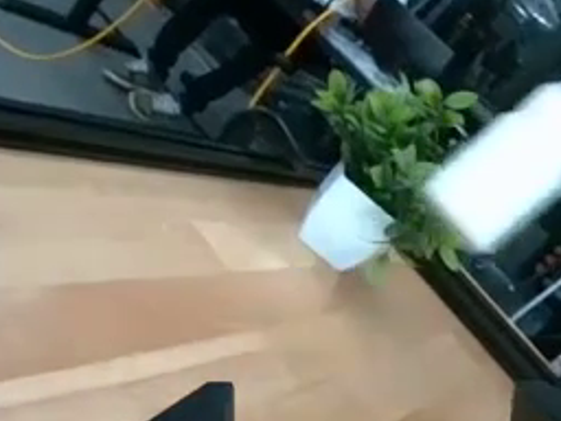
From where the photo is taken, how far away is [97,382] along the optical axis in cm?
31.5

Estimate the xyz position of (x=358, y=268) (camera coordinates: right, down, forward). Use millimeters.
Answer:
(74, 55, 665)

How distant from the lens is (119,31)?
2.814 m

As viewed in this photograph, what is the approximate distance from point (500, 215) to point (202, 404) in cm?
23.5

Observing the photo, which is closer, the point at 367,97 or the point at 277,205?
the point at 367,97

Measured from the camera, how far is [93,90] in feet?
8.320

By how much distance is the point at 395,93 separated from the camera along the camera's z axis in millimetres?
576

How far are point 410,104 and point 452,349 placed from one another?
0.808 feet

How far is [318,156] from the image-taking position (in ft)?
2.495

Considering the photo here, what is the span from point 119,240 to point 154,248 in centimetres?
2.8

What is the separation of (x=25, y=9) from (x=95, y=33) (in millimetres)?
275

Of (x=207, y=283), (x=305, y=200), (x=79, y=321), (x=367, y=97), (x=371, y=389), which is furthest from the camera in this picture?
(x=305, y=200)

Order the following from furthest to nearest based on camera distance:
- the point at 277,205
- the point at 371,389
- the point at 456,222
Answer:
the point at 277,205, the point at 371,389, the point at 456,222

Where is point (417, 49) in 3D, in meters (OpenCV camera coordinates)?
(0.434, -0.503, 2.294)

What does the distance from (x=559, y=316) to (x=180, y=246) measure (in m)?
0.766

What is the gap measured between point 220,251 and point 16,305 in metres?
0.196

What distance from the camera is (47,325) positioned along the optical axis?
321 mm

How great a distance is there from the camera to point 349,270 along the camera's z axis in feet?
2.102

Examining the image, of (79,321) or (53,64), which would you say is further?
(53,64)

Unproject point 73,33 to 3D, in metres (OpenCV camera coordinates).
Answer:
(-0.763, -0.646, 2.710)

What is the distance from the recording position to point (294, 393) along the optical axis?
0.420 metres

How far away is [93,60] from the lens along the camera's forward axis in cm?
274.0

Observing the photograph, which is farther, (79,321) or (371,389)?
(371,389)
